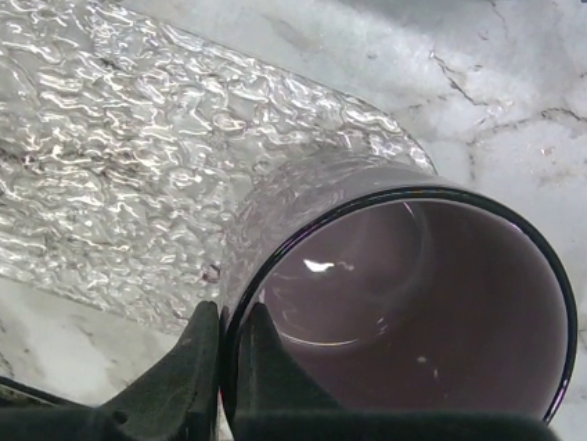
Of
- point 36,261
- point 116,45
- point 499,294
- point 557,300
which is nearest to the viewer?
point 557,300

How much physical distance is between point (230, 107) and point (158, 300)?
0.086 meters

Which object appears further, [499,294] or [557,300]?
[499,294]

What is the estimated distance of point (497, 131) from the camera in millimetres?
217

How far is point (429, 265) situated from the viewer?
7.69 inches

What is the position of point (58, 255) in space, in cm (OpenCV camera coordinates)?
(-9.7, 1.5, 21.9)

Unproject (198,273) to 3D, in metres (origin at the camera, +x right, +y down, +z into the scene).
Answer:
(-0.040, 0.022, 0.225)

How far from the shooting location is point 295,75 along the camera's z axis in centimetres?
20.6

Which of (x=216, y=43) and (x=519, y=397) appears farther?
(x=216, y=43)

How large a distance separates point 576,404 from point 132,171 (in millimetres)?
225

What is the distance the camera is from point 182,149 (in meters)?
0.210

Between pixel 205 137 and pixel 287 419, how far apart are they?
0.185m

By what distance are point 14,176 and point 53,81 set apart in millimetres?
41

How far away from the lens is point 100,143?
8.18 inches

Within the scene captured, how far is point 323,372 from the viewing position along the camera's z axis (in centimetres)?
19.7

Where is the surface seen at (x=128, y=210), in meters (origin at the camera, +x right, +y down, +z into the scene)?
(-0.067, -0.004, 0.215)

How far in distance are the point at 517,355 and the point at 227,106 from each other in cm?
13.1

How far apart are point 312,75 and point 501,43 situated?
0.233ft

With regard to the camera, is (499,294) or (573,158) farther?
(573,158)

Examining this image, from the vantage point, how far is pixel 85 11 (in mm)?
195

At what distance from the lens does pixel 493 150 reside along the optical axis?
0.718 ft

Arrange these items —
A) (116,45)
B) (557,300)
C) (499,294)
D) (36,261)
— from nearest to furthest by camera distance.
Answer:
1. (557,300)
2. (499,294)
3. (116,45)
4. (36,261)

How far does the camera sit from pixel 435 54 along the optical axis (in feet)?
0.680
